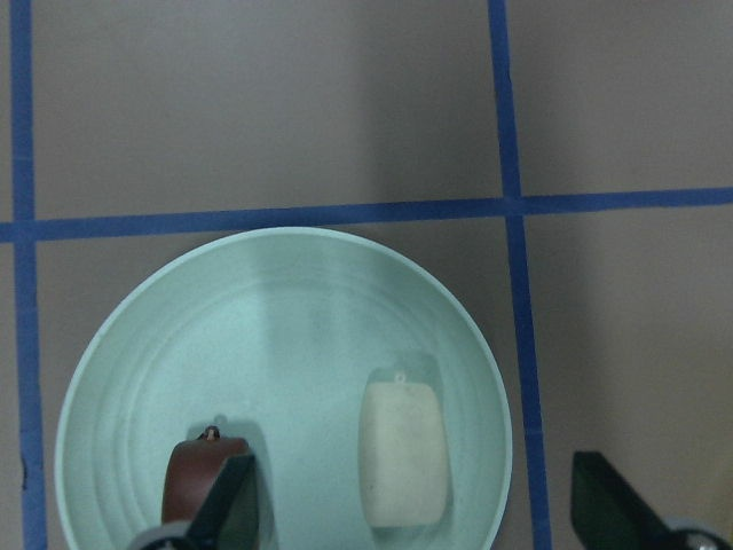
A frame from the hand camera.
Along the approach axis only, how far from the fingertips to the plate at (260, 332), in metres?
roughly 0.100 metres
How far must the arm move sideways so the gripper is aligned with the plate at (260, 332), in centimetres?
left: 6.5 centimetres
